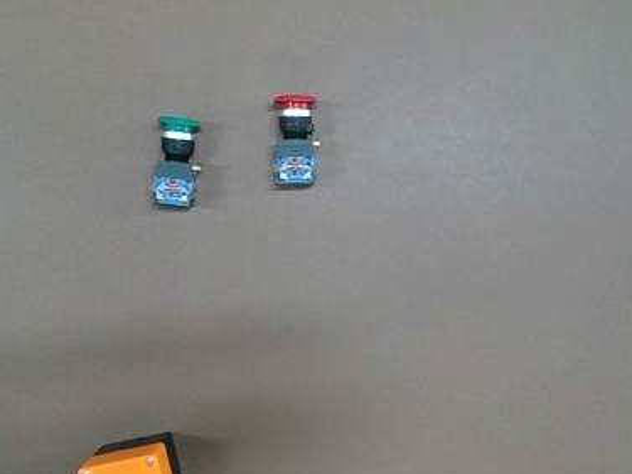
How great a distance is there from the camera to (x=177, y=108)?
2.017 feet

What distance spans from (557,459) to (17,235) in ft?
1.853

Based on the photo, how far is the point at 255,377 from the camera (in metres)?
0.623

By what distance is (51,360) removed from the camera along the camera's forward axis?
62.4 cm

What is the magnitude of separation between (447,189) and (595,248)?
0.153 meters

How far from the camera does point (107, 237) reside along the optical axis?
0.619 metres

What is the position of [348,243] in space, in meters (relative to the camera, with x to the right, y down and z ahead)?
(0.030, 0.007, 0.618)

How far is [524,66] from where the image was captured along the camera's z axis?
609 mm

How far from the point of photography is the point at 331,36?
0.611m

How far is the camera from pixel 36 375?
62.5cm

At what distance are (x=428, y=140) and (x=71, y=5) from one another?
347mm

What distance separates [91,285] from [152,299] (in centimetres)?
5.9

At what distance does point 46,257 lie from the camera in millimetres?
621

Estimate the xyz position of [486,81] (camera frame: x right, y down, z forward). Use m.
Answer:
(0.156, -0.141, 0.610)

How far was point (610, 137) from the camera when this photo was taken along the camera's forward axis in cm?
61.1

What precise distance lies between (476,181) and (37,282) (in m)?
0.425

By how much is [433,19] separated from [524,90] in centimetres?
10.5

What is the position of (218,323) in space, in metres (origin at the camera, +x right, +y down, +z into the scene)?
(-0.093, 0.083, 0.622)
